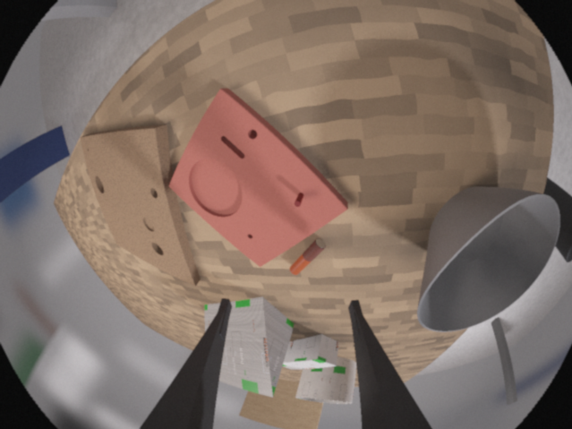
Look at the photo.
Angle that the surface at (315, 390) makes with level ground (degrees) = 90
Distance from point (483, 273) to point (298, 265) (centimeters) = 18
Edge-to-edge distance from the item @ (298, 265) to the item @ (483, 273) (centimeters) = 8
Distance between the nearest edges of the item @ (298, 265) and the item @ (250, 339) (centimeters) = 8
